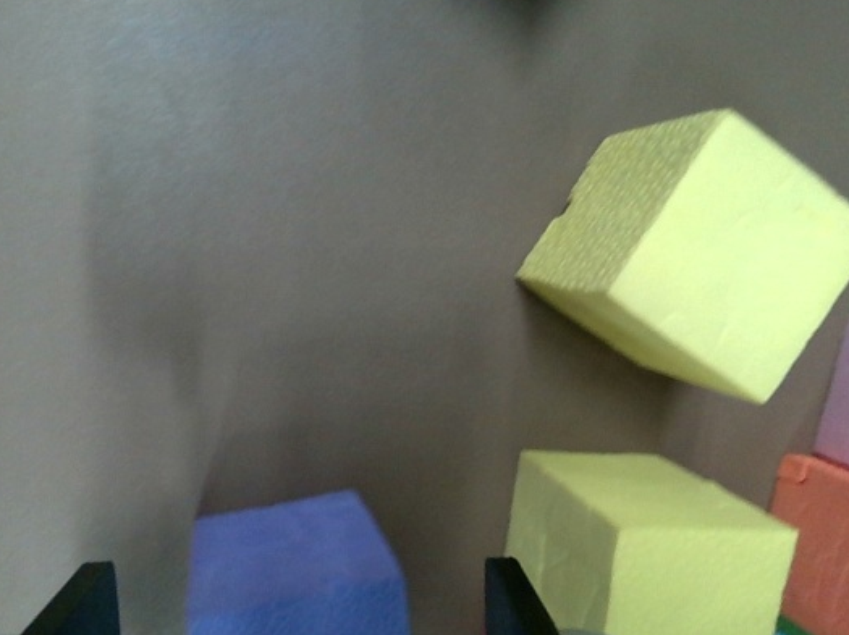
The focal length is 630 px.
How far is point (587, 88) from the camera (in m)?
0.21
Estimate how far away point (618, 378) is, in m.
0.23
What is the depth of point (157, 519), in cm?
21.4
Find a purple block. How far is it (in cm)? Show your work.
Pixel: (298, 603)
Endpoints: (187, 627), (404, 605)
Size in the image = √((404 - 187)² + (627 - 605)²) = 218 px
Real size ≈ 5.7 cm
Distance = focal length · real size / size in the image = 630 · 5.7 / 218 = 16.5 cm
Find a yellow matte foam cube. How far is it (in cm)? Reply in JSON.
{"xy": [701, 249], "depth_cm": 16.9}
